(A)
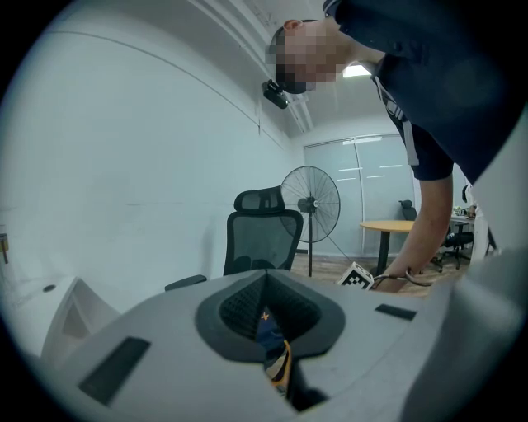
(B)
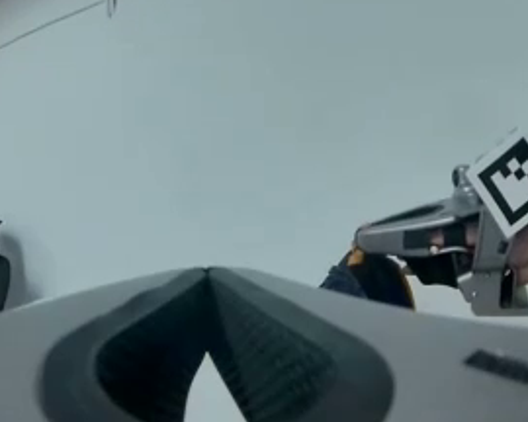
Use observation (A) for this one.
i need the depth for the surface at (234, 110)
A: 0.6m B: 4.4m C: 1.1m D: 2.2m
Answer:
C
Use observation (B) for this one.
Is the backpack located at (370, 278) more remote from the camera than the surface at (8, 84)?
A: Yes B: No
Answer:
B
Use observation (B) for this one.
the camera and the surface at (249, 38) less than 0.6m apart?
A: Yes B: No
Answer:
B
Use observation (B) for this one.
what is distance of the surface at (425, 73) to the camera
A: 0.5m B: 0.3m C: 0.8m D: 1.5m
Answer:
C
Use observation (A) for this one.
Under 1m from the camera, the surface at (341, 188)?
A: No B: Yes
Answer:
A
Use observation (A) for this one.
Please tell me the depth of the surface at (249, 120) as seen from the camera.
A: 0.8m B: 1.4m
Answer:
B
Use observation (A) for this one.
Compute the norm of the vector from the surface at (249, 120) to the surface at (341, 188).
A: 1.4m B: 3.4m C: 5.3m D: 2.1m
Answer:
D
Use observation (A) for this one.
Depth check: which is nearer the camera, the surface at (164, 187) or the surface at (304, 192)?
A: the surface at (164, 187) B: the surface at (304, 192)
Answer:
A
